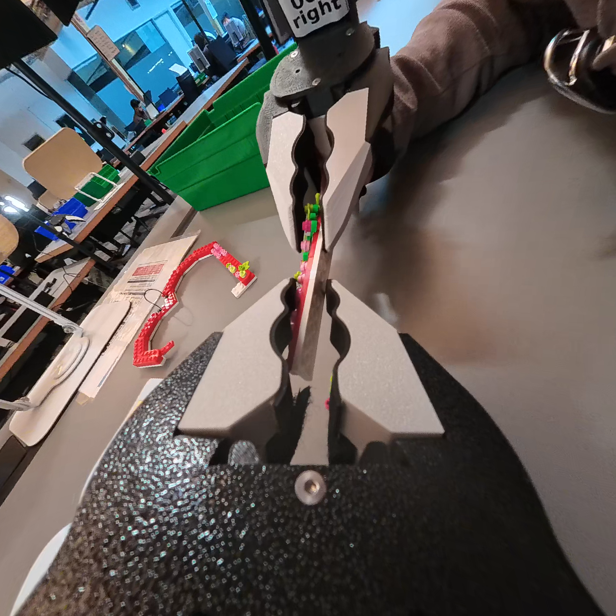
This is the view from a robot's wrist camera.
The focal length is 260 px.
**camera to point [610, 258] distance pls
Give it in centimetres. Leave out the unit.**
13.8

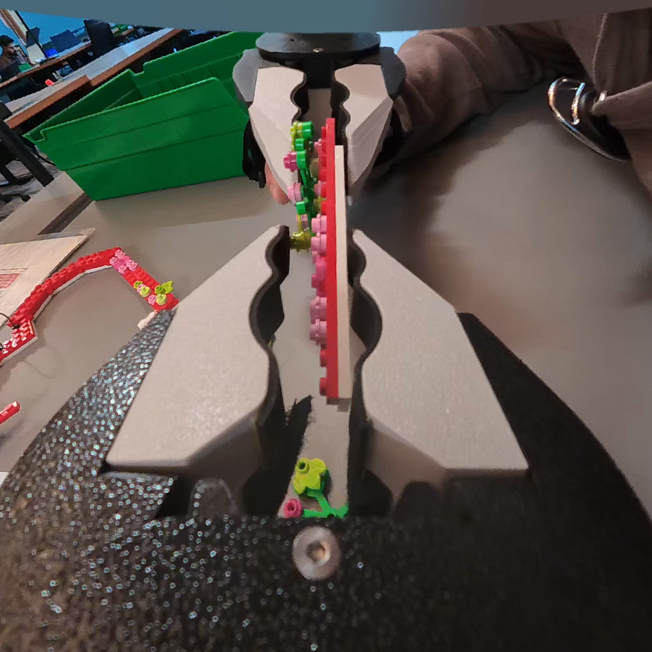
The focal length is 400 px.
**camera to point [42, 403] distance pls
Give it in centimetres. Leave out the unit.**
27.3

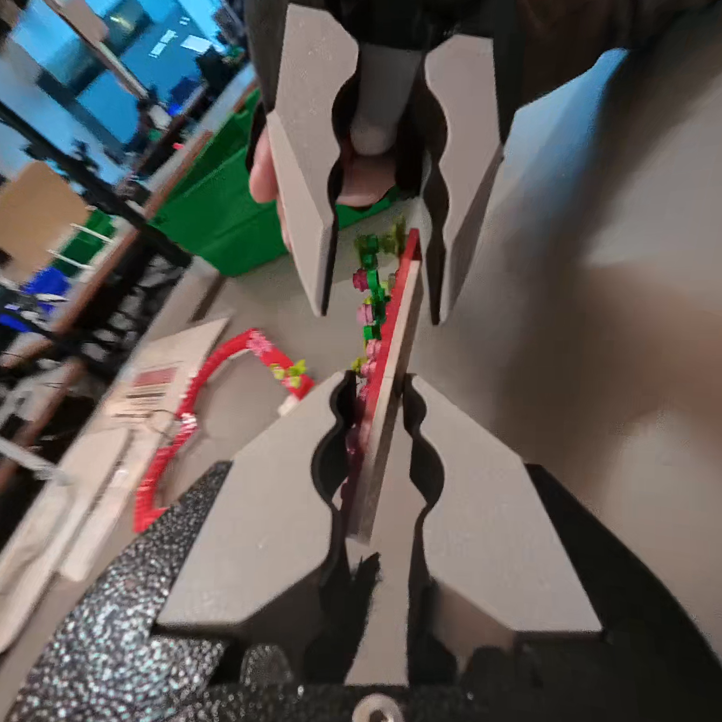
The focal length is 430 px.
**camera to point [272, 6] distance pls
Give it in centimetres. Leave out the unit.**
16.2

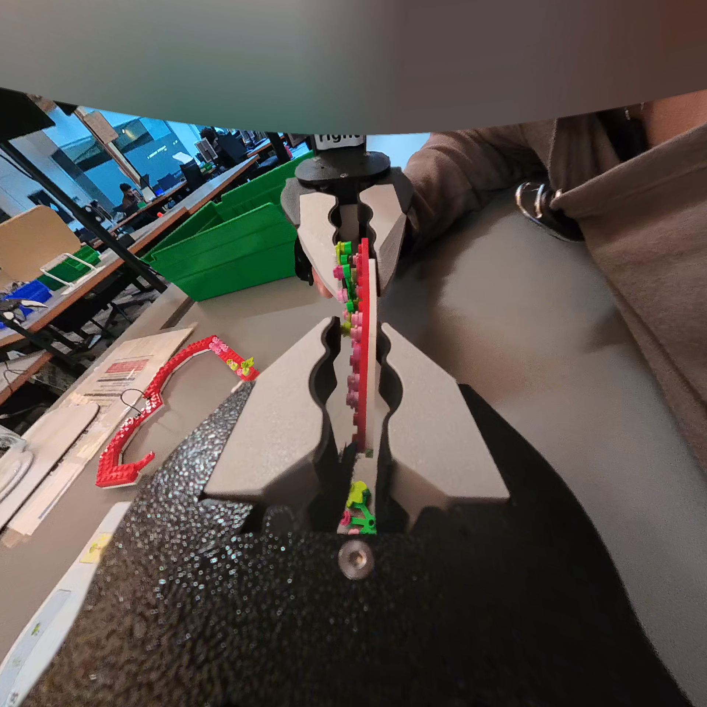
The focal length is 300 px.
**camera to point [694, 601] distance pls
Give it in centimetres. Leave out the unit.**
10.4

